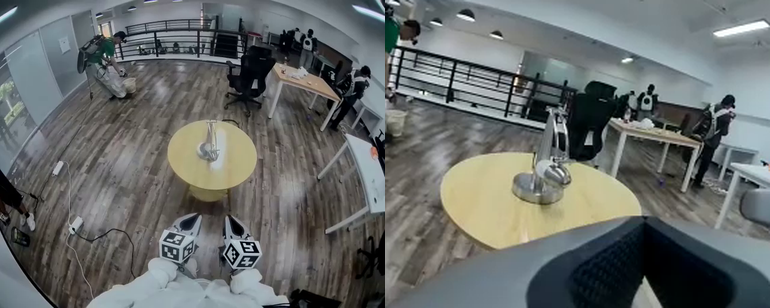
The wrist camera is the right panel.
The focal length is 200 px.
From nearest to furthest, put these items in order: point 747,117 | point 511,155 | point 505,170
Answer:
point 505,170 < point 511,155 < point 747,117

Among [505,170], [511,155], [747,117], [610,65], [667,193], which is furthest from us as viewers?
[610,65]

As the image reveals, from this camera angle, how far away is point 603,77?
611.3cm

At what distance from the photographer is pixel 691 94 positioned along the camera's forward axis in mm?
5097

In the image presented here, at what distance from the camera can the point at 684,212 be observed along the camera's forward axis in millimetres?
2081

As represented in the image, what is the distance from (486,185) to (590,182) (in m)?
0.36

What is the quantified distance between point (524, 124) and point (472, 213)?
3.94 metres

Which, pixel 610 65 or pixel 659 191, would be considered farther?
pixel 610 65

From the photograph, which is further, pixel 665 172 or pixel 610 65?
pixel 610 65

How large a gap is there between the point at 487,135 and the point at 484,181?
9.319 ft

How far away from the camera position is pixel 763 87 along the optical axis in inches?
117.13

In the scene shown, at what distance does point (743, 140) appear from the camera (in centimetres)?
354.7

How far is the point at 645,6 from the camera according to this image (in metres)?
3.61

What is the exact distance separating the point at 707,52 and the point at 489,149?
5176mm

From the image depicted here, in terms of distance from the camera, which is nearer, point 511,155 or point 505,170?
point 505,170

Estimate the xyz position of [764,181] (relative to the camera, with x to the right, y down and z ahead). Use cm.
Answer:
(136.8, 27.7, 113.5)

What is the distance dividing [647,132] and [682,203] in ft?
3.27

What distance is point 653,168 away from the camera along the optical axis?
11.143 feet

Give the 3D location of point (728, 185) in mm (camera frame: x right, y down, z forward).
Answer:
(2709, 699, 3130)

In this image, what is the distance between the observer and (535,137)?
12.177 feet

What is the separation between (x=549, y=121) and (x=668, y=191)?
2428mm

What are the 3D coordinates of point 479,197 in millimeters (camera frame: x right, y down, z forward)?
(-254, 114, 543)

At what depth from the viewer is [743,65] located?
3.46 meters
